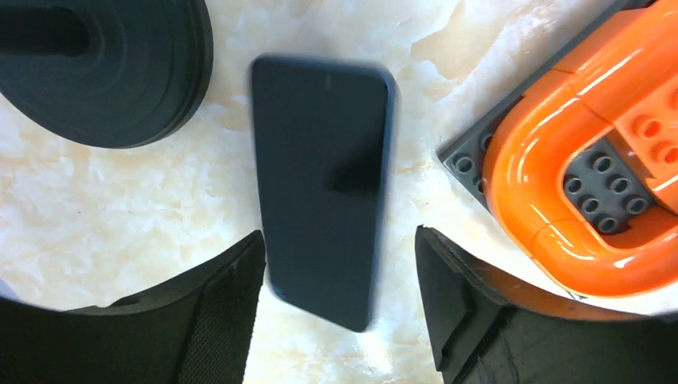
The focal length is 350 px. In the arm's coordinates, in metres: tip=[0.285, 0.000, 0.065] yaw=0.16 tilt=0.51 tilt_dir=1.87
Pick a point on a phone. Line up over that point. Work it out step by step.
Phone: at (323, 100)
Where the gripper would land: (350, 202)
Offset right in the image ≈ -0.014 m
Offset up in the image ≈ 0.053 m
Image right, in the arm's axes = (cos(yaw), sin(yaw)) = (cos(0.16), sin(0.16)) = (0.987, 0.159)
Image up, in the arm's axes = (-sin(yaw), cos(yaw)) = (-0.159, 0.987)
Move = offset right × image right + offset up × image up = -0.014 × (0.987, 0.159) + 0.053 × (-0.159, 0.987) = (-0.022, 0.050) m
Goal = tip + move = (0.285, 0.000) + (-0.022, 0.050) = (0.263, 0.050) m
Distance to move = √((-0.022)² + 0.050²) = 0.055 m
Lined up to begin with (within 0.02 m)? 0.055 ≥ 0.02, so no
